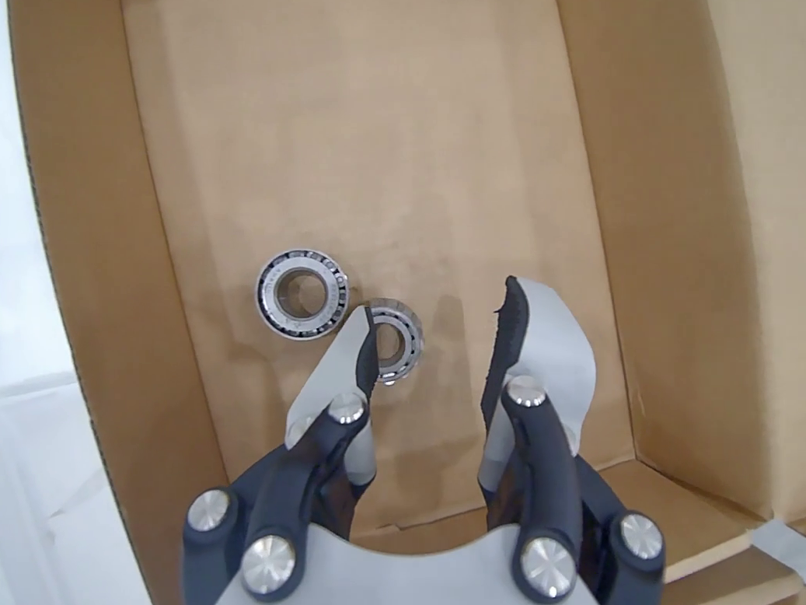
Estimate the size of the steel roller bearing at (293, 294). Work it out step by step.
Real size ≈ 3.7 cm
Edges: (256, 294), (348, 294)
Size in the image = 348 - 256 = 92 px
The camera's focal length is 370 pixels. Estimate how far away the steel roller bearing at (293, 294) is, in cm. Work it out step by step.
Distance = focal length * real size / size in the image = 370 * 3.7 / 92 = 14.9 cm
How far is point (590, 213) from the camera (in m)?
0.174
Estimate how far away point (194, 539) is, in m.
0.066
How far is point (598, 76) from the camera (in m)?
0.152
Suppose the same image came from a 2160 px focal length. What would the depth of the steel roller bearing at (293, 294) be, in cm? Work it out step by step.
Distance = focal length * real size / size in the image = 2160 * 3.7 / 92 = 86.9 cm
